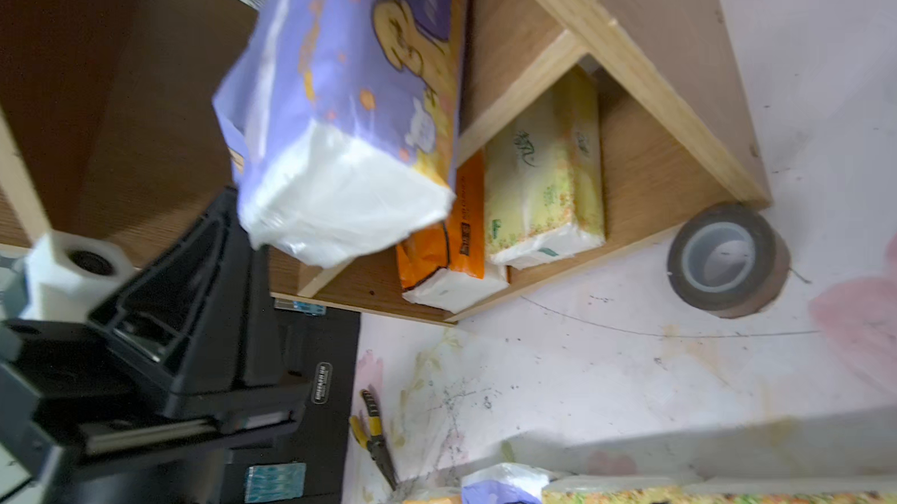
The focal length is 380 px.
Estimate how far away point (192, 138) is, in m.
0.31
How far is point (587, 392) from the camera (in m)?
0.30
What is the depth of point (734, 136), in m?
0.19
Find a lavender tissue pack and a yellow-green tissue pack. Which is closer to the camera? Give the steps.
Lavender tissue pack: at (336, 102), depth ~ 11.0 cm
Yellow-green tissue pack: at (545, 202), depth ~ 27.0 cm
Compare the depths: 11.0 < 27.0
Closer: lavender tissue pack
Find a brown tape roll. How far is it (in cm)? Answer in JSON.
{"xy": [728, 263], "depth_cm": 21.3}
